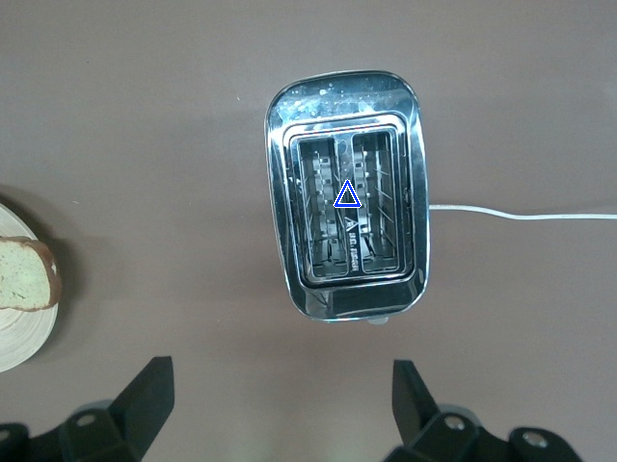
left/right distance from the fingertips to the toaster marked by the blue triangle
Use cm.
right 4.9 cm
